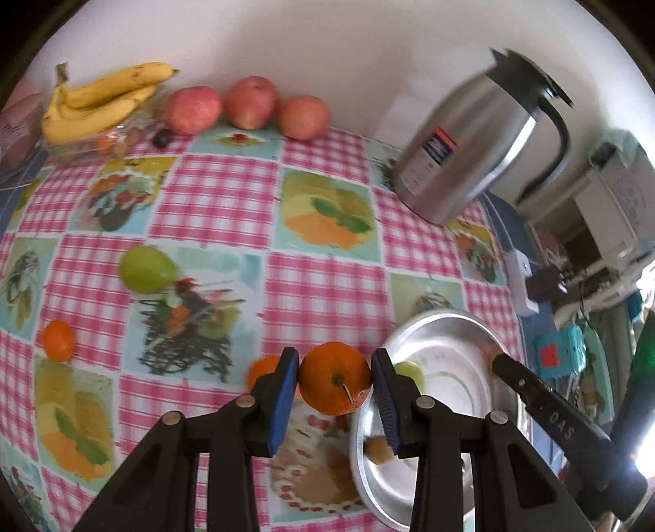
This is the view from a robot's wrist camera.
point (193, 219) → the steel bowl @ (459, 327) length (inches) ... 11.5
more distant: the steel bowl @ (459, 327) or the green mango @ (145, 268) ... steel bowl
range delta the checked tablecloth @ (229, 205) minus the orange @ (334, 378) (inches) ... 4.6
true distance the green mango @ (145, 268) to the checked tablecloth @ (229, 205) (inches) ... 4.3
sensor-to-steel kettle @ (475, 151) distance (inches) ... 8.7
